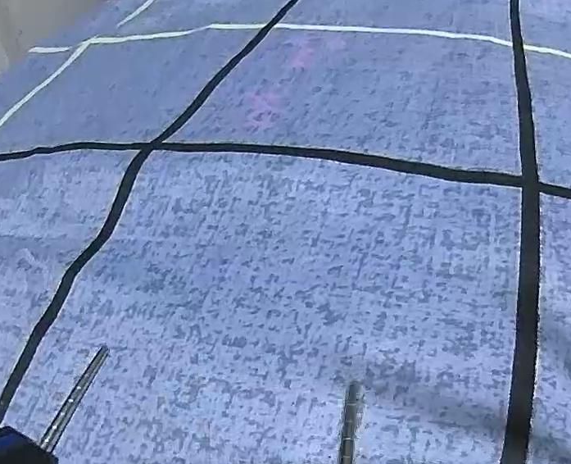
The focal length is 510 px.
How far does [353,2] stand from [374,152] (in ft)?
0.669

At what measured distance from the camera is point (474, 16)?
1.026 feet

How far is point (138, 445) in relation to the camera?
0.428ft

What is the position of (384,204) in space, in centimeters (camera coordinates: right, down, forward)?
(3.5, -1.1, 18.1)

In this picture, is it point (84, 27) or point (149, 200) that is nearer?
point (149, 200)

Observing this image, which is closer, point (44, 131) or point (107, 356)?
point (107, 356)

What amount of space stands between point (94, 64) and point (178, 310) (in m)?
0.259

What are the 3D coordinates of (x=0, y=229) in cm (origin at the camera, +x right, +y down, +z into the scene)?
(-13.8, -1.0, 21.8)

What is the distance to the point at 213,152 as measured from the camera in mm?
223

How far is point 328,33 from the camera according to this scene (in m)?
0.309

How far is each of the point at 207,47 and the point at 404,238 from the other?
21.7 cm

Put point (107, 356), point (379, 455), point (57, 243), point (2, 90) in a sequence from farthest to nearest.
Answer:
1. point (2, 90)
2. point (57, 243)
3. point (107, 356)
4. point (379, 455)

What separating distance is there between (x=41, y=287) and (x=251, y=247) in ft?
0.282

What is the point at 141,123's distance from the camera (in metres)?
0.256

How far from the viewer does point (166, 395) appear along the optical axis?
0.141 metres

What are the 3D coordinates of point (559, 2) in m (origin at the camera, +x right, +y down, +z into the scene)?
(0.199, -0.195, 0.324)

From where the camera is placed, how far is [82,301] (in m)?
0.175

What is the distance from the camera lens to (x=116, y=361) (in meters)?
0.152

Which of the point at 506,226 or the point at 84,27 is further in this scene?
the point at 84,27

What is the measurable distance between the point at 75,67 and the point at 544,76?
31.4 cm

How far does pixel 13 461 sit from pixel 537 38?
0.348 m

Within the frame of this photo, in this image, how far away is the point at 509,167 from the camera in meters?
0.185

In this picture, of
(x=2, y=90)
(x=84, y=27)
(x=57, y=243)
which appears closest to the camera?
(x=57, y=243)
